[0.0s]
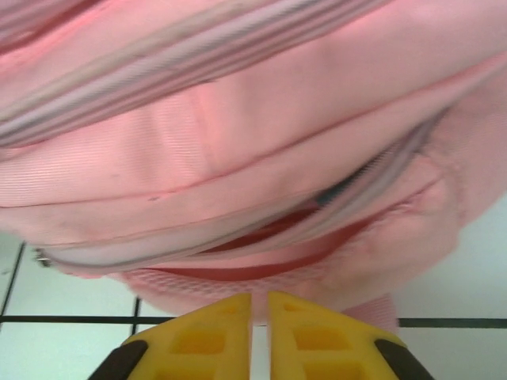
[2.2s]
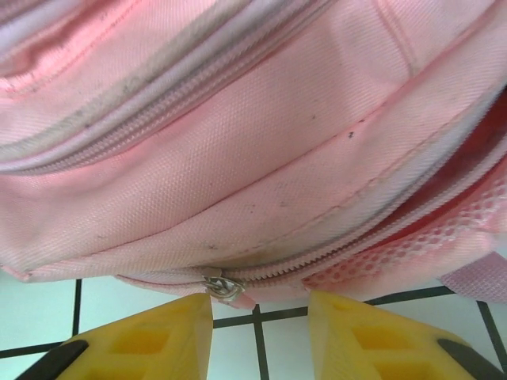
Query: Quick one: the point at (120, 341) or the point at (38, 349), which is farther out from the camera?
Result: the point at (38, 349)
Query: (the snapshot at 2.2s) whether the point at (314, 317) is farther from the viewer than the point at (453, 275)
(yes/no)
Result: no
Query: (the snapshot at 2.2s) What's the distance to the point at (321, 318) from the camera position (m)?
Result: about 0.077 m
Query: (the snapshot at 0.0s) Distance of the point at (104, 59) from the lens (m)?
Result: about 0.084 m
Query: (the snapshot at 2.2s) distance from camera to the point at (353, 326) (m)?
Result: about 0.069 m
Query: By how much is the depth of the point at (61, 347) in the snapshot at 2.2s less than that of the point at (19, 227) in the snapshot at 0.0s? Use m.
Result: 0.038 m
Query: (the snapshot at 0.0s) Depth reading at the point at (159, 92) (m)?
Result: about 0.088 m
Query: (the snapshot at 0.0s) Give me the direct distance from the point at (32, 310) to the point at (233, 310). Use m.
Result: about 0.185 m
